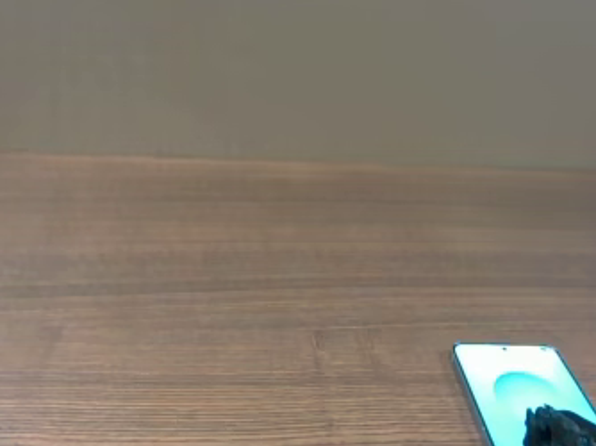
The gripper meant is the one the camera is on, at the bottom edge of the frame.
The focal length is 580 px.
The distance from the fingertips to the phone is 31 centimetres.
